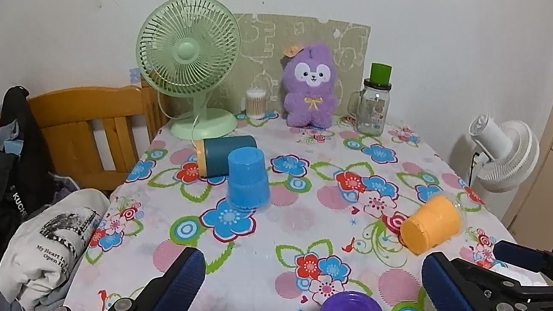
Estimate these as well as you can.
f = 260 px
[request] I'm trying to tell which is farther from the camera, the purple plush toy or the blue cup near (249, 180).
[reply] the purple plush toy
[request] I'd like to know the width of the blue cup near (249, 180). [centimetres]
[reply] 5.9 cm
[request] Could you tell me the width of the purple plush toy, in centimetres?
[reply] 12.4 cm
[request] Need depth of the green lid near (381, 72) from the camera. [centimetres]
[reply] 59.6 cm
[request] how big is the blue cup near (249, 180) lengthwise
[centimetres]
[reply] 9.4 cm
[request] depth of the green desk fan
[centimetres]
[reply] 41.0 cm
